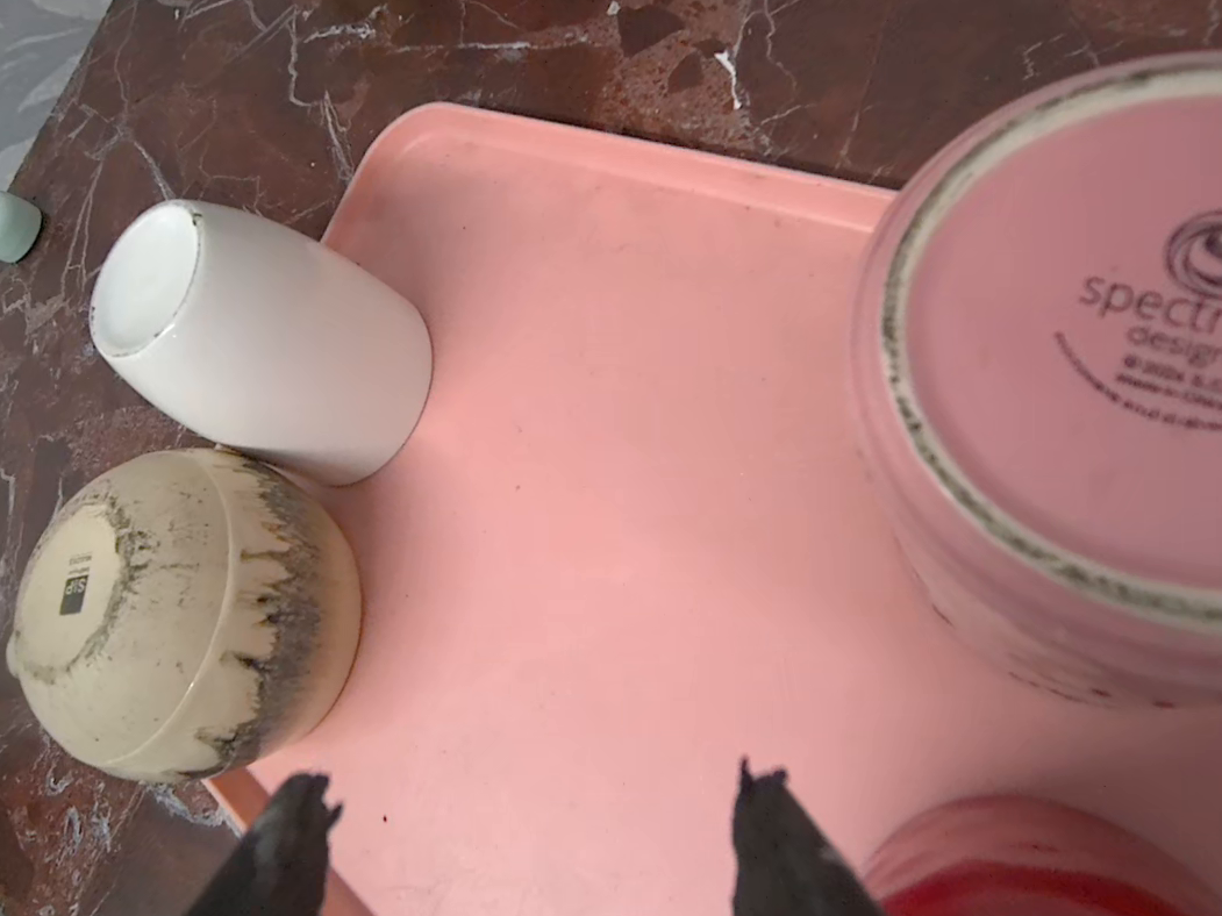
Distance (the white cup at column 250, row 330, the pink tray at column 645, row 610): 15cm
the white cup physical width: 7cm
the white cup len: 12cm
